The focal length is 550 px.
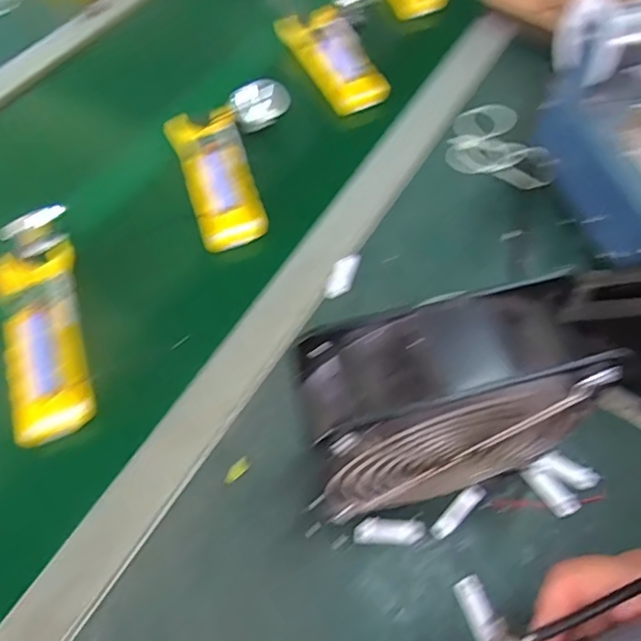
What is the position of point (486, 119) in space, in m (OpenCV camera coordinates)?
(0.165, -0.199, 0.545)

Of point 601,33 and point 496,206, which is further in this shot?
point 496,206

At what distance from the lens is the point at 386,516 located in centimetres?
34.6

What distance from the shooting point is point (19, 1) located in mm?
734

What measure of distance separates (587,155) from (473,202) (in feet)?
0.32

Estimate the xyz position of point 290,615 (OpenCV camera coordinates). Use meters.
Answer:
(-0.017, 0.174, 0.323)

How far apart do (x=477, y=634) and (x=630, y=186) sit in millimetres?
323

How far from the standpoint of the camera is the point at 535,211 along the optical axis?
1.584ft

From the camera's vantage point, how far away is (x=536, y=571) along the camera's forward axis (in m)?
0.33

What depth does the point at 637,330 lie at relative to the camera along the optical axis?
1.194 feet

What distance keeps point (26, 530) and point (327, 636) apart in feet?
1.30

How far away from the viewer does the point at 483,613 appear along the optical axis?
1.043ft

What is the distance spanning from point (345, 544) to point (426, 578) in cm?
5.2

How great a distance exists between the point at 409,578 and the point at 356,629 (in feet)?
0.14

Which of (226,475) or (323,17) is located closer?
(226,475)

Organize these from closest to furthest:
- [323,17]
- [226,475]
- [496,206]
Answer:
[226,475]
[496,206]
[323,17]

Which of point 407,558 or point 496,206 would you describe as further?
point 496,206

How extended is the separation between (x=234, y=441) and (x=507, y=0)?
1.789 feet

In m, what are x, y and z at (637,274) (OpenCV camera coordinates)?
(0.217, -0.032, 0.376)

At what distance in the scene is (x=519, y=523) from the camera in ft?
1.13

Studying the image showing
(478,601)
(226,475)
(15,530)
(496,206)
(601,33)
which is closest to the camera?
(478,601)

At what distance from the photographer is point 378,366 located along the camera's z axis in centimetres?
25.2

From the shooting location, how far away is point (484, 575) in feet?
1.07
